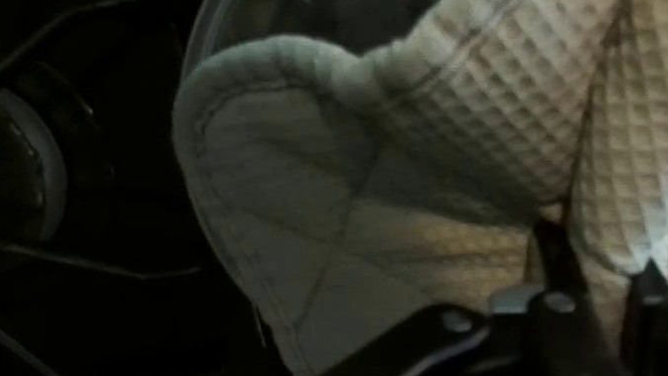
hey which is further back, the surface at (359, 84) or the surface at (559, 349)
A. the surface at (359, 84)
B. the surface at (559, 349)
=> A
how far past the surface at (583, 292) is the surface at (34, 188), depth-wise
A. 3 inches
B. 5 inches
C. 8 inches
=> C
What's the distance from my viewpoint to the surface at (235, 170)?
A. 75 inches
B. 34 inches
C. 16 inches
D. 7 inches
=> D
